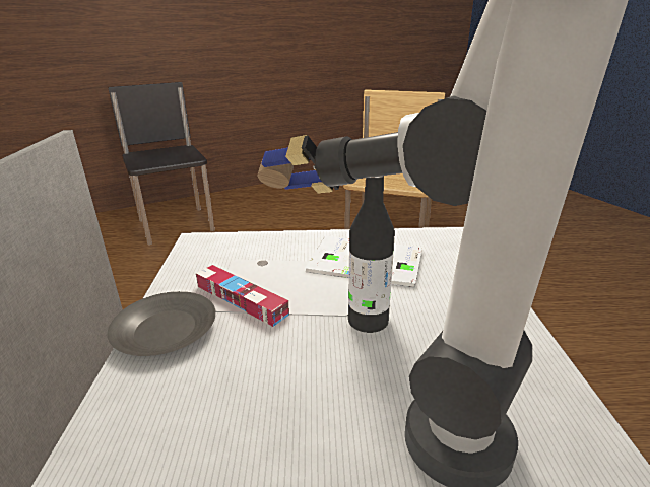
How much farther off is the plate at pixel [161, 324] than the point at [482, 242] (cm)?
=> 39.8
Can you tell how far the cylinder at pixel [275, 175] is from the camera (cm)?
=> 58.4
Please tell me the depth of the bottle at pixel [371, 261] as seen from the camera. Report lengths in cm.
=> 71.3
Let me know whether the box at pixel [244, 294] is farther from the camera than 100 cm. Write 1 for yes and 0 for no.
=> 0
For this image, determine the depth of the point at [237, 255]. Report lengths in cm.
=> 104.1
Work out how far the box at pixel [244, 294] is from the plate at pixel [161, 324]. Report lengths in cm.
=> 15.8
